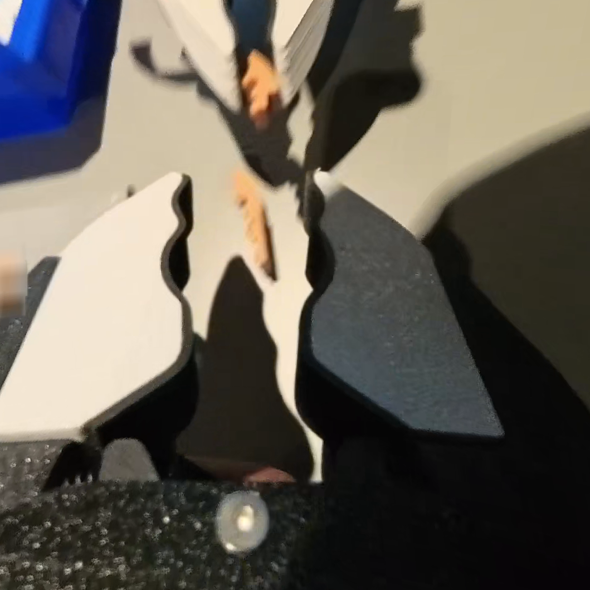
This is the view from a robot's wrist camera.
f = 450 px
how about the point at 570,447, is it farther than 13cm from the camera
nope
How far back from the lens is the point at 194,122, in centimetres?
Approximately 20.0cm.
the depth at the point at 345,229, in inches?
About 4.0in from the camera.
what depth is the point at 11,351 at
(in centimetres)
I'd estimate 7.1cm.
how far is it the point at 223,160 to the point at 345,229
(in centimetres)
approx 11.0cm
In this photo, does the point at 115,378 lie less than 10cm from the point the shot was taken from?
yep
